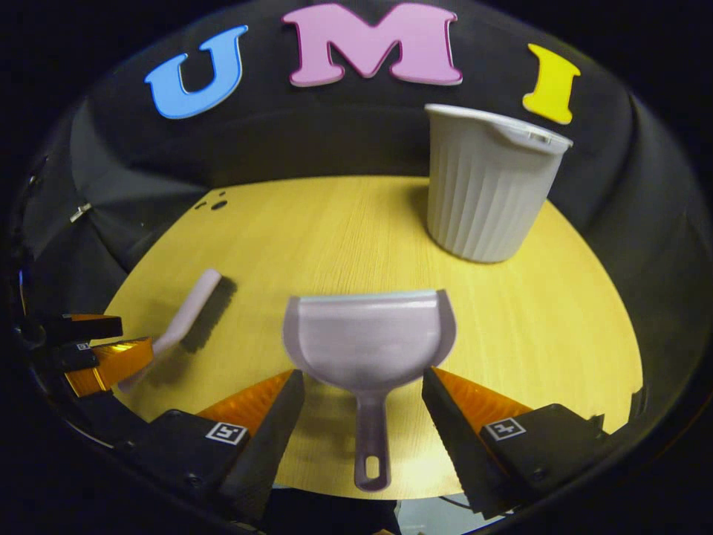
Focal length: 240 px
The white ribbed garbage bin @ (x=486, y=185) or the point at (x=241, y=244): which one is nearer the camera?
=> Closer: the white ribbed garbage bin @ (x=486, y=185)
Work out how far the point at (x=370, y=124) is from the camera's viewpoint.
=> Estimated at 0.428 meters.
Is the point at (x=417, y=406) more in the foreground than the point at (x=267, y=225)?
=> yes
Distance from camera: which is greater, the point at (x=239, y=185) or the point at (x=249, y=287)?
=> The more distant is the point at (x=239, y=185).
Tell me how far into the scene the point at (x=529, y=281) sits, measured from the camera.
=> Maybe 0.291 meters.
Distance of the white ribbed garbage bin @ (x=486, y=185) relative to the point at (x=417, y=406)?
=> They're about 0.295 meters apart.
